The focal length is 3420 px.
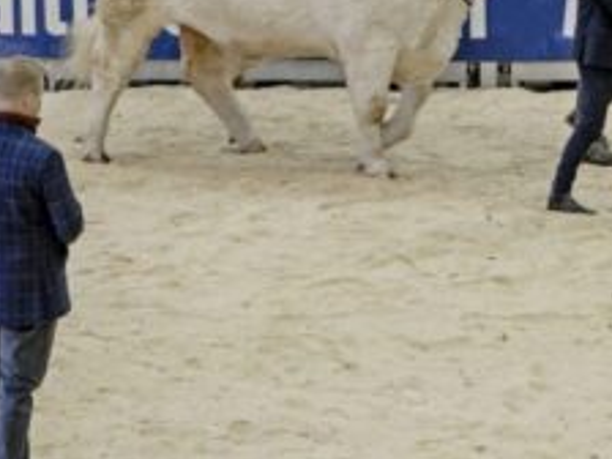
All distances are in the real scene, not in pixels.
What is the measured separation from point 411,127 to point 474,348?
3.27 metres

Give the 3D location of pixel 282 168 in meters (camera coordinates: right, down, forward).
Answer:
(-0.12, -0.32, 18.05)

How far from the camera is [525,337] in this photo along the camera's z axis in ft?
49.4

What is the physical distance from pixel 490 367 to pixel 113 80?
414 centimetres

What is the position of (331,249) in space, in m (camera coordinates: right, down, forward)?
(0.12, 0.10, 16.23)

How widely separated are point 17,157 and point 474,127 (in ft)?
24.0

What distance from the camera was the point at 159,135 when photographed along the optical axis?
62.5 ft

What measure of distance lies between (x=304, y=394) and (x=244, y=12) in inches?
149

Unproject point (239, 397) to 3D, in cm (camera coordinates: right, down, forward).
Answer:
(-28, 70, 1428)

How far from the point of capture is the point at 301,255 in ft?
53.0

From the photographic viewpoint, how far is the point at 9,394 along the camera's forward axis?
1268 cm

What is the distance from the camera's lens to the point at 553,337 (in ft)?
49.4

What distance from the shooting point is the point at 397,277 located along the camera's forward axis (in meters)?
15.8

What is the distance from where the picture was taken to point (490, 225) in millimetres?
16680

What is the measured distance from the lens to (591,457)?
44.7 feet

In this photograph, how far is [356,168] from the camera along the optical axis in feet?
58.8
